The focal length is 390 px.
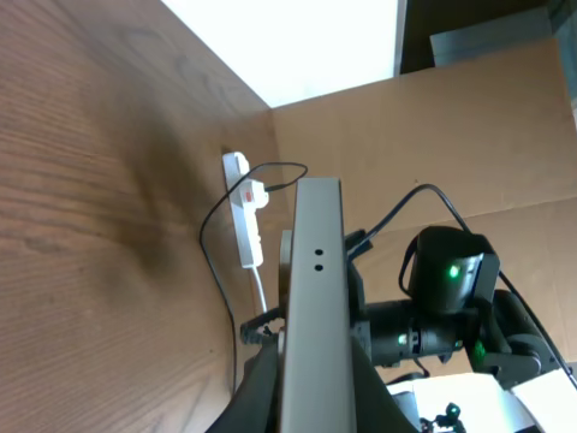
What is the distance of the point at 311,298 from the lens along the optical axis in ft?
0.28

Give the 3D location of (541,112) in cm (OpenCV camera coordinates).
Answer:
(65.7, -27.0, 95.2)

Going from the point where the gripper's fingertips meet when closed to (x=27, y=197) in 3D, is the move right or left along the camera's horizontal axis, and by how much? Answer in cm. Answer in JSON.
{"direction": "left", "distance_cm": 20.3}

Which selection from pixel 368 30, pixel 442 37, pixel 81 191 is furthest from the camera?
pixel 442 37

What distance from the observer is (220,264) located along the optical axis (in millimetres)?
622

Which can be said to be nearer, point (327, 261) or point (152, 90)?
point (327, 261)

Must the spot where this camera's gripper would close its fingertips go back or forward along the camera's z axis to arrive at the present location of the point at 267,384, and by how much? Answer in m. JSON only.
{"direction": "back", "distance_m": 0.026}

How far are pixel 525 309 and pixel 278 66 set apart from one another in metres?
0.74

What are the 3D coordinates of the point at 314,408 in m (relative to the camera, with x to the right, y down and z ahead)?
(0.005, 0.033, 0.067)

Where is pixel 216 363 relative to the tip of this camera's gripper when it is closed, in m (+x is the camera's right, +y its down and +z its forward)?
(-0.105, 0.169, 0.454)

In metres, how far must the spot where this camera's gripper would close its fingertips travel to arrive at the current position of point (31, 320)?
0.28

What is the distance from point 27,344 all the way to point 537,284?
105.8 centimetres

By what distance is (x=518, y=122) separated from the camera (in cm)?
96.9

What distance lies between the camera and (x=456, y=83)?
3.354 feet

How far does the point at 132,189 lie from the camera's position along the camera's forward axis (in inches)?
17.41

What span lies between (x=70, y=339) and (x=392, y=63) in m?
0.96

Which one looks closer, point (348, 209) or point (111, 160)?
point (111, 160)

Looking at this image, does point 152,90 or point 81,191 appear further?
point 152,90

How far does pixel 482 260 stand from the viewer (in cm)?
31.5

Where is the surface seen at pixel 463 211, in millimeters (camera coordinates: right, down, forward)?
(468, -14, 1004)

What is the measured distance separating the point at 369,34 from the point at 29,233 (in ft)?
2.51

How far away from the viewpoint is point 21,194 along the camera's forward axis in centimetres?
30.7

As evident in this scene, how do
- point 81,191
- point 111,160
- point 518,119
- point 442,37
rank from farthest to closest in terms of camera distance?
point 442,37 > point 518,119 > point 111,160 > point 81,191

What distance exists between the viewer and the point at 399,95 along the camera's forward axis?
106.6 centimetres

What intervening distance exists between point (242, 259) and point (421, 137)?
629 millimetres

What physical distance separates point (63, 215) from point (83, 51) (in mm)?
176

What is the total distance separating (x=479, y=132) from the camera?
1.00 m
